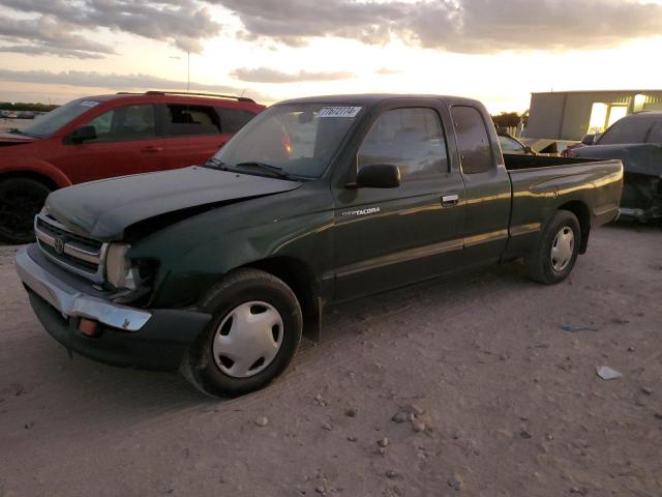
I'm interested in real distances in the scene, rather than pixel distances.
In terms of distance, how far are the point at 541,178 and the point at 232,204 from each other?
3169mm

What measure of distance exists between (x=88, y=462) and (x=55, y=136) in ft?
16.9

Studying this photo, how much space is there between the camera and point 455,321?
4.48m

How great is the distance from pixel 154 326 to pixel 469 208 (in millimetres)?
2623

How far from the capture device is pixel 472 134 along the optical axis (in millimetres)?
4492

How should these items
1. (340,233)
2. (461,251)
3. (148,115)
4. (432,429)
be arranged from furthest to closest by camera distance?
(148,115), (461,251), (340,233), (432,429)

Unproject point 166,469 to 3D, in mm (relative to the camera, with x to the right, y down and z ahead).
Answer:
(-777, 1040, 2600)

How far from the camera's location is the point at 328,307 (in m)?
3.68

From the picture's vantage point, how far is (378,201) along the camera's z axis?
374cm

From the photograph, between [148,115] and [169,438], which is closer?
[169,438]

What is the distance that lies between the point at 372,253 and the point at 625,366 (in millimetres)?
1879

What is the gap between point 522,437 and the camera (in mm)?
2893

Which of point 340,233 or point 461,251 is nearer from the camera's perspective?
point 340,233

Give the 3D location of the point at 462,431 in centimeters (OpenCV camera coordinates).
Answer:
(70, 97, 294)

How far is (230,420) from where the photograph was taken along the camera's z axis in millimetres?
3014

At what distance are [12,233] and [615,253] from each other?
7357 millimetres

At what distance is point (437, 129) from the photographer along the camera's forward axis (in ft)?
13.9

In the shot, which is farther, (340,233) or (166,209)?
(340,233)

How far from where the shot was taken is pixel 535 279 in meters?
5.38

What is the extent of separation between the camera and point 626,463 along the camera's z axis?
8.86ft

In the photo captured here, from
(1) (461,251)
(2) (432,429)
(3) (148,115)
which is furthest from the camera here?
(3) (148,115)

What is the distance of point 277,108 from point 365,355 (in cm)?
212

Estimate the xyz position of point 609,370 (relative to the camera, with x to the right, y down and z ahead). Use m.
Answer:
(1.86, 0.81, 3.69)
